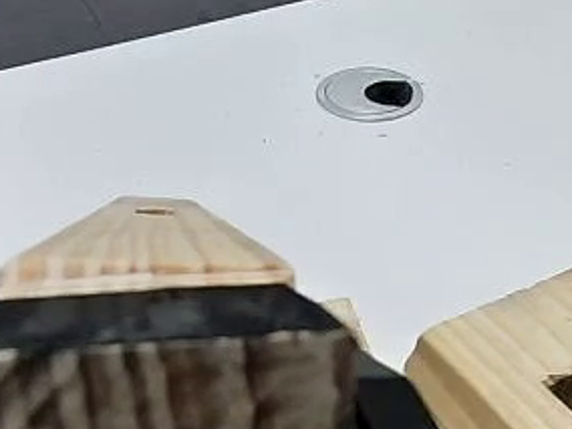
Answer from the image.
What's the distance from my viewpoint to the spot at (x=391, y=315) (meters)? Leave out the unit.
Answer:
0.271
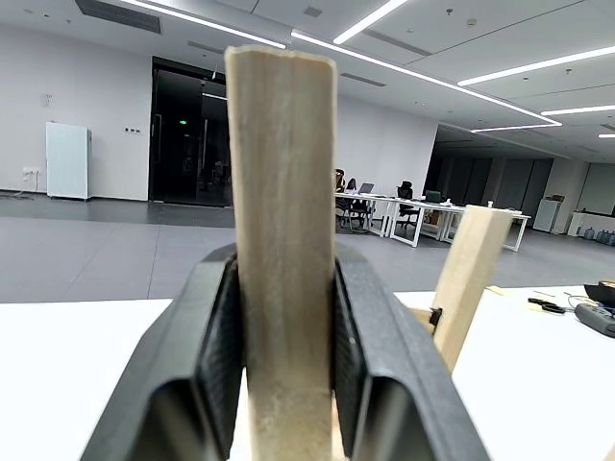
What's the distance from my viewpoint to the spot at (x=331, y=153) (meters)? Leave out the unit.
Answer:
0.067
